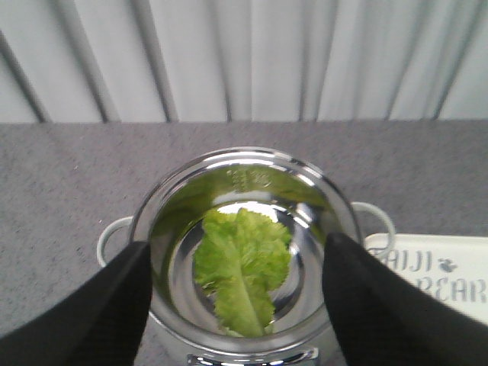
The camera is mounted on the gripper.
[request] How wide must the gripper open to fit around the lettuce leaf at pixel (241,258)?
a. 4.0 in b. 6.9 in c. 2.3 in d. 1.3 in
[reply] a
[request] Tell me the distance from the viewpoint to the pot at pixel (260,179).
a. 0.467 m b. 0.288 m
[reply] a
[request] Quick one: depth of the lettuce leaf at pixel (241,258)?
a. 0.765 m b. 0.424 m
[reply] b
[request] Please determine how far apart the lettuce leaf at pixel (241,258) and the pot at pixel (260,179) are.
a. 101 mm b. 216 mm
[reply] a
